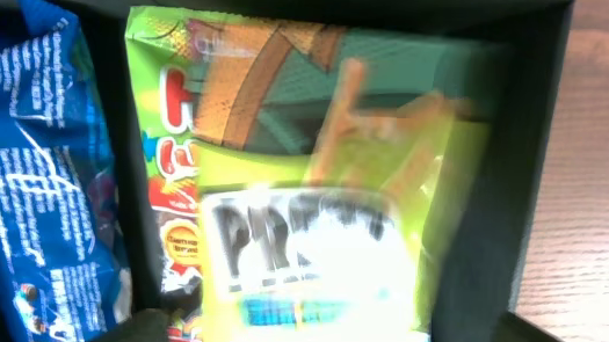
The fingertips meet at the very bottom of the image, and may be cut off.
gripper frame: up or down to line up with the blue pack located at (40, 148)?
Up.
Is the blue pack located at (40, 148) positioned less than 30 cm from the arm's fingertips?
Yes.
